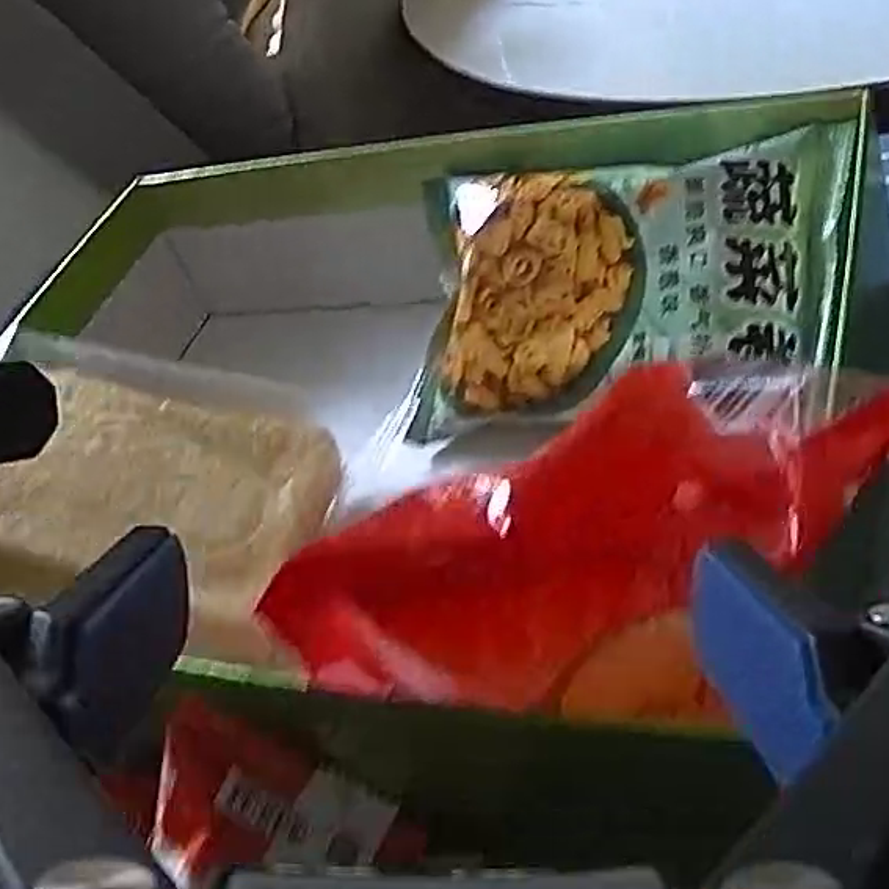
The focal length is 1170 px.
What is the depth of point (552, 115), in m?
0.764
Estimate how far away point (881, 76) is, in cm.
63.2
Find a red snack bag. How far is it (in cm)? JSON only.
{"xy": [535, 587], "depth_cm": 19.1}
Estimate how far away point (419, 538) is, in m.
0.185
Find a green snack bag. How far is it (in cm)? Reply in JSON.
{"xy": [579, 283], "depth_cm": 33.2}
